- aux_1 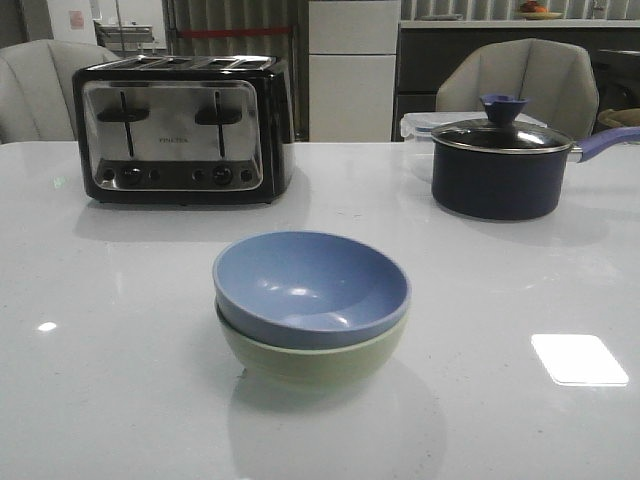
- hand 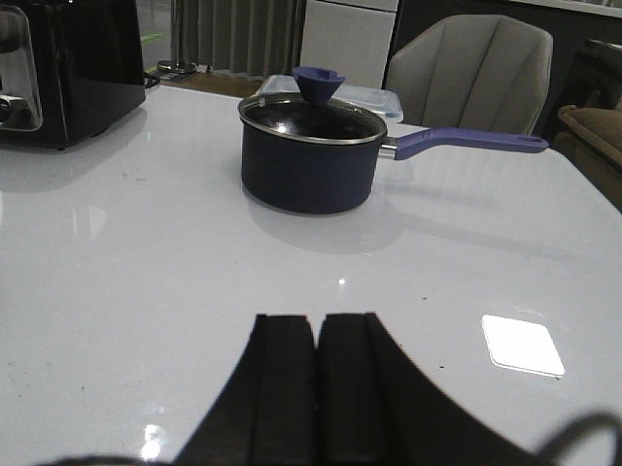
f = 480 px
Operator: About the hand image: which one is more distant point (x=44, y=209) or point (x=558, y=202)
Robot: Point (x=558, y=202).
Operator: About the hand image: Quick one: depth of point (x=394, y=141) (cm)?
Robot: Approx. 56.3 cm.
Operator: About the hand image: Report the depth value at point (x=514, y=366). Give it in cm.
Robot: Approx. 36.6 cm.
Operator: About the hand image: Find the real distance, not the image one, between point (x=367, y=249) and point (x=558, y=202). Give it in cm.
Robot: Approx. 33.4 cm.
